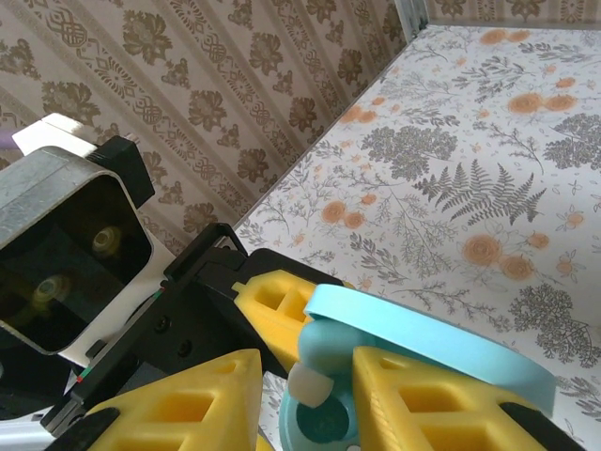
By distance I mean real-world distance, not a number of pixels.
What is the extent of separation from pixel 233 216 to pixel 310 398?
645 millimetres

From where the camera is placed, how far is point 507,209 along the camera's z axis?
0.431 m

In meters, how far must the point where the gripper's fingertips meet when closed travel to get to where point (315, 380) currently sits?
0.006

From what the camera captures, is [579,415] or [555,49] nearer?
[579,415]

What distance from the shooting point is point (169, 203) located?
63.2 centimetres

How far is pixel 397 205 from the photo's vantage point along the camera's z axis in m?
0.510

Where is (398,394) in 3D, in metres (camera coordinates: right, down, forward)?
(0.018, 0.031, 0.067)

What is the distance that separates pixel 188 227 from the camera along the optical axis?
26.48 inches

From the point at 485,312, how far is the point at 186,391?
14.98 inches

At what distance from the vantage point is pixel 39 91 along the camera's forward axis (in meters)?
0.465

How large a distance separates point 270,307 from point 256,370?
0.130 feet

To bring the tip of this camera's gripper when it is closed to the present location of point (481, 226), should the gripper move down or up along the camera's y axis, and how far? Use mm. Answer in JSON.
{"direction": "up", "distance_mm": 34}

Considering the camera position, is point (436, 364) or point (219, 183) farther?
point (219, 183)

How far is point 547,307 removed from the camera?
35.6cm

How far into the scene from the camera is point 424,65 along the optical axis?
0.655 meters

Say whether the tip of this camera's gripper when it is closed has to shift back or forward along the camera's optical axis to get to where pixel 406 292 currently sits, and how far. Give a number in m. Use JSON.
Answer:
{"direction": "forward", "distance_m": 0.340}

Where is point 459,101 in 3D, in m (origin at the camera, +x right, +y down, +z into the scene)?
(0.243, -0.193, 0.567)

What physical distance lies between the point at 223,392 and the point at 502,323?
0.375m

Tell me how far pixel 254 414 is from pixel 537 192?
1.489 ft

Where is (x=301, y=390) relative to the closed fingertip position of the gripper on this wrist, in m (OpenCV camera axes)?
(-0.002, 0.008, 0.003)

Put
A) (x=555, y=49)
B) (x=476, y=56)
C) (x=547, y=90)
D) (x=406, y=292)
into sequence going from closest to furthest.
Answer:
(x=406, y=292)
(x=547, y=90)
(x=555, y=49)
(x=476, y=56)

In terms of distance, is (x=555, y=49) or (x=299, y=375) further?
(x=555, y=49)

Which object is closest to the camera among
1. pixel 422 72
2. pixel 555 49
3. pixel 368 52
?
pixel 555 49

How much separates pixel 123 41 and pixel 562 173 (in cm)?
58.6

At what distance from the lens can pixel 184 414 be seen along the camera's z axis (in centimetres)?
7.2

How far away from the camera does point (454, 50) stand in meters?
0.642

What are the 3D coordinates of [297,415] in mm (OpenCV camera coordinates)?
(-2, 52, 99)
